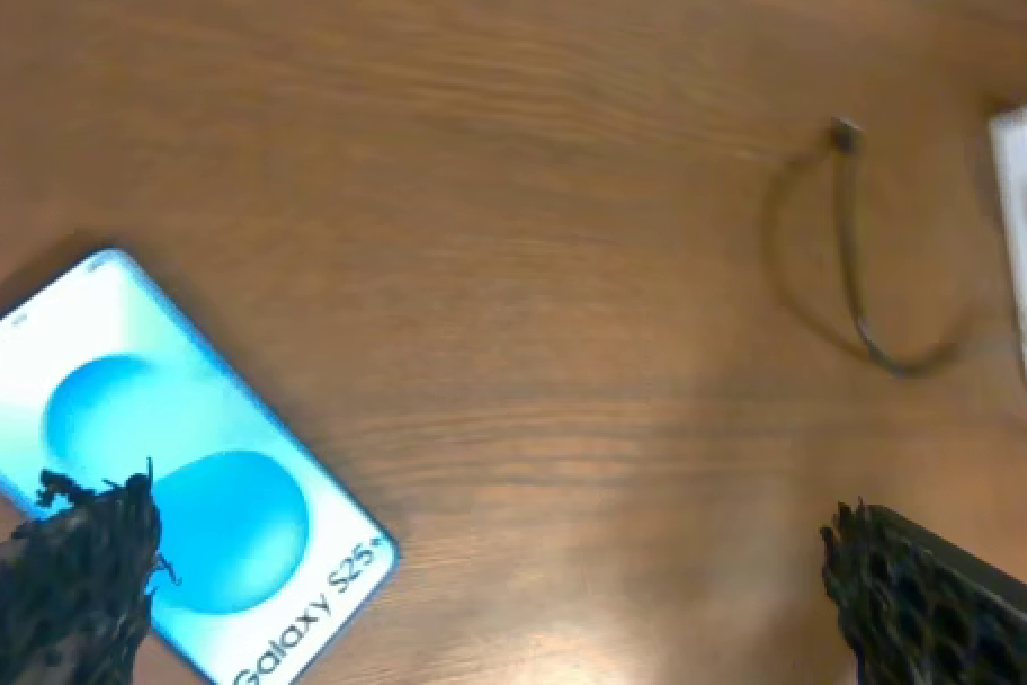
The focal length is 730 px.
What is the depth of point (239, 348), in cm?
27.5
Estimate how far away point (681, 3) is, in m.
0.411
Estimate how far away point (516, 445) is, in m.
0.321
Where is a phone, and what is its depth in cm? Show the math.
Position in the image: (88, 390)
Edge pixels: (5, 317), (328, 640)
Span in pixels = √((328 - 5)² + (640 - 317)²) = 457 px
Actual span ≈ 15.8 cm
Depth = focal length · actual span / span in pixels = 730 · 15.8 / 457 = 25.2 cm
